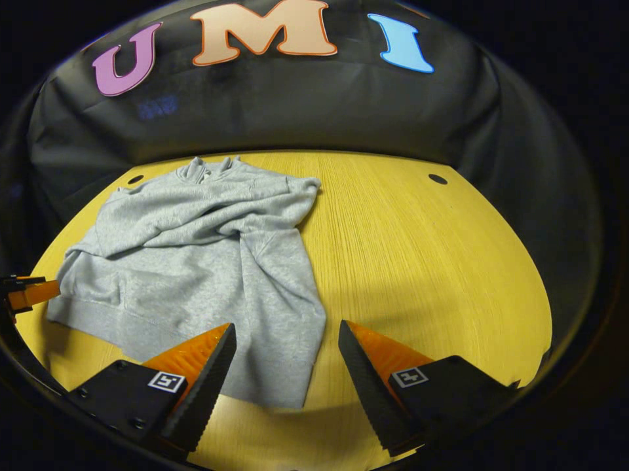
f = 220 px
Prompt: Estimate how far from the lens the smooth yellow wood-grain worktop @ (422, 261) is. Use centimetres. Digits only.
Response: 26.0

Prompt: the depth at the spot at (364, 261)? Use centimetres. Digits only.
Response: 25.8

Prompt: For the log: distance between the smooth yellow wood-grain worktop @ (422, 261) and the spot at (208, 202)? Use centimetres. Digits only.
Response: 30.7

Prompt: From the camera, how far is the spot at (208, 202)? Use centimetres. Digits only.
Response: 25.9

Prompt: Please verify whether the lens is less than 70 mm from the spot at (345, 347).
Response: No

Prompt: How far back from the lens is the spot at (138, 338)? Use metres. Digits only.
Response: 0.130

